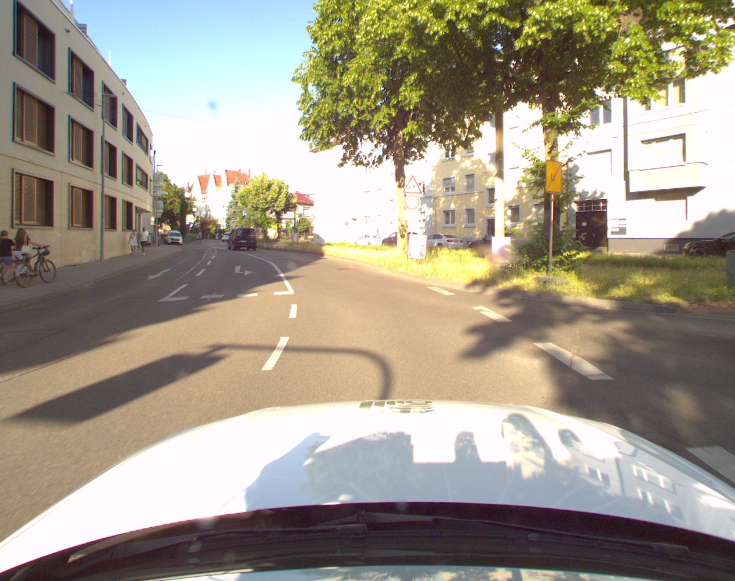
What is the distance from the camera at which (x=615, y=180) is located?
26.3m

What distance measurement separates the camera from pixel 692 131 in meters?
21.6

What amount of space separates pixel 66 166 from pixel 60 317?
14.6 metres

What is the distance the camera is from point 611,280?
10.2 m

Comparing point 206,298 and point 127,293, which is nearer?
point 206,298

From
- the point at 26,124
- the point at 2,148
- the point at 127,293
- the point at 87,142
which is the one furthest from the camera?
the point at 87,142

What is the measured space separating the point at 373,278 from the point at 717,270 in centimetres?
951

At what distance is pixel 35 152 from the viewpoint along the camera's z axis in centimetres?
1737

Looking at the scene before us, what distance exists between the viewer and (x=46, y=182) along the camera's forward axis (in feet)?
61.1

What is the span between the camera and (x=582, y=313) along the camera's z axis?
7663 mm

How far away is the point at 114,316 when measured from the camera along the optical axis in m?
8.77

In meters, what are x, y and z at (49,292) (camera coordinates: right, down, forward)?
(-8.24, -0.02, 12.21)

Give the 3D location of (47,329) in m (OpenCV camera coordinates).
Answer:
(-5.25, 0.59, 7.83)

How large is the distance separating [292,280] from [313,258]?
1189cm

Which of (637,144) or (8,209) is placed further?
(637,144)

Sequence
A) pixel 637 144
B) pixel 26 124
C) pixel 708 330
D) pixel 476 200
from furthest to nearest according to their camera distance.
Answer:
pixel 476 200 > pixel 637 144 > pixel 26 124 > pixel 708 330

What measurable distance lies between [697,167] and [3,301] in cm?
2845

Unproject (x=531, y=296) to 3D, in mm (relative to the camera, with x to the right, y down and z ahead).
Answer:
(3556, 103, 9478)

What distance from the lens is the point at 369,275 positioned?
14905 millimetres

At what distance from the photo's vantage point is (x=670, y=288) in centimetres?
873

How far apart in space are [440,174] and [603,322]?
117ft

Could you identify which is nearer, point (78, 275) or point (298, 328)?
point (298, 328)

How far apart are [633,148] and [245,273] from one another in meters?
22.6
